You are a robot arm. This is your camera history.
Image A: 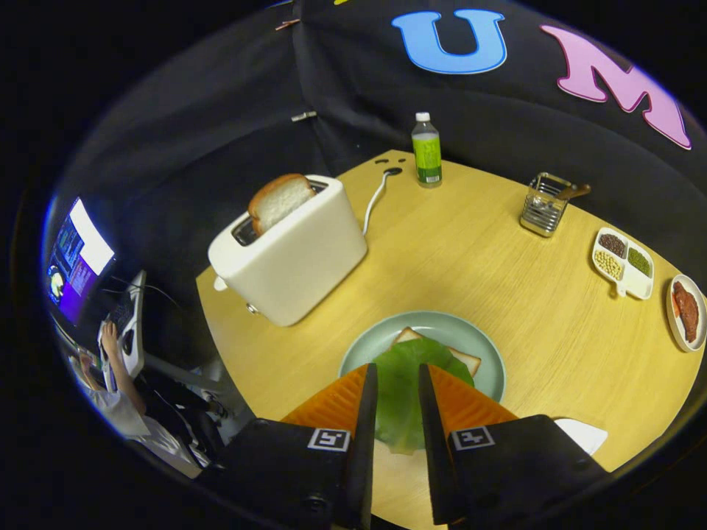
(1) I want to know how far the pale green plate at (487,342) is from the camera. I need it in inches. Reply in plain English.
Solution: Around 9.6 in.
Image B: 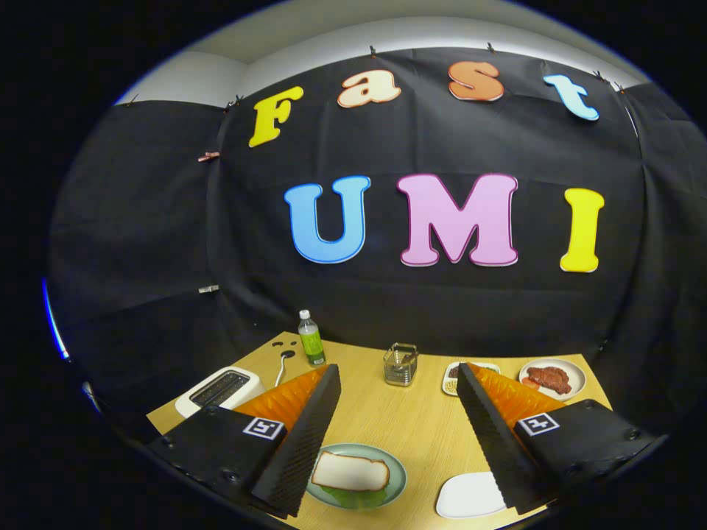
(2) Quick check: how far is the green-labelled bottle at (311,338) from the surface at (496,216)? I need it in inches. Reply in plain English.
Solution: The distance is about 26.8 in.
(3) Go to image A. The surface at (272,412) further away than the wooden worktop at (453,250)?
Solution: No.
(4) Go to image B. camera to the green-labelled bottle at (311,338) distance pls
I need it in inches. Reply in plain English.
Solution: 27.7 in, roughly.
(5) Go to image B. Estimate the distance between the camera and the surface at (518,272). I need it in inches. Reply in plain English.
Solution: Depth: 22.9 in.
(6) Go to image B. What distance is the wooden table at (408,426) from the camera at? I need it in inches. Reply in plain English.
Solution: About 15.9 in from the camera.
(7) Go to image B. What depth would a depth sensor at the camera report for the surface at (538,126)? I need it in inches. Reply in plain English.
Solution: Close to 17.2 in.
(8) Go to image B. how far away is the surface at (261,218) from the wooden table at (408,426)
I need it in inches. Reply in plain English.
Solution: They're about 37.9 in apart.
